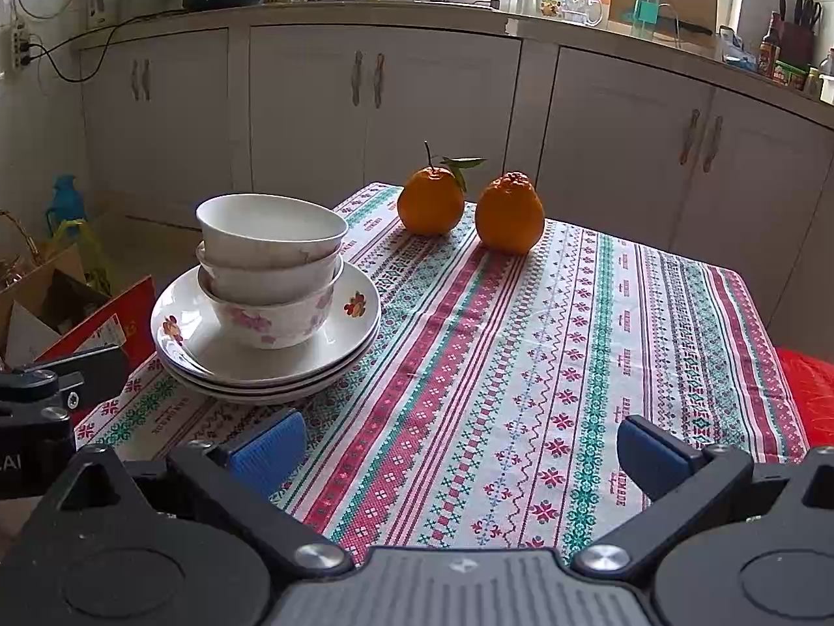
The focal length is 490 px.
(1) If the robot picked up the plain white bowl at (257, 287), would it need to carry it left or right to reach the orange at (510, 214)?
Solution: Right.
(2) The plain white bowl at (257, 287) is fixed. To meet it, should the orange at (510, 214) go farther from the camera or closer to the camera? Reply with one of those two words.
Solution: Closer.
(3) Given a 4 centimeters finger opening, is the orange at (510, 214) narrow enough? Answer yes or no.
Solution: No.
